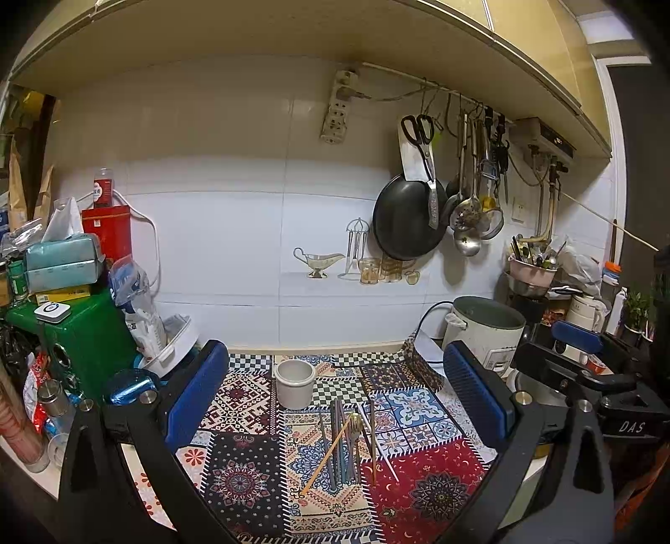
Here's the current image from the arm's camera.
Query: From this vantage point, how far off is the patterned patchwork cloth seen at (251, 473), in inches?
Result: Its depth is about 13.1 in.
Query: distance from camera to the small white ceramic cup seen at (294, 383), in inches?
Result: Depth: 19.3 in.
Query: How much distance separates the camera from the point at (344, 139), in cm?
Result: Roughly 58.6 cm from the viewpoint.
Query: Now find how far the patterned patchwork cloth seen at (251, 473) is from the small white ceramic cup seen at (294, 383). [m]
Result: Around 0.213 m.
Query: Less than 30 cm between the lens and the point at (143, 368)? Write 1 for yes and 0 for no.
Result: 0
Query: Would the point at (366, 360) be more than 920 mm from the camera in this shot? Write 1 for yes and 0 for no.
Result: 0
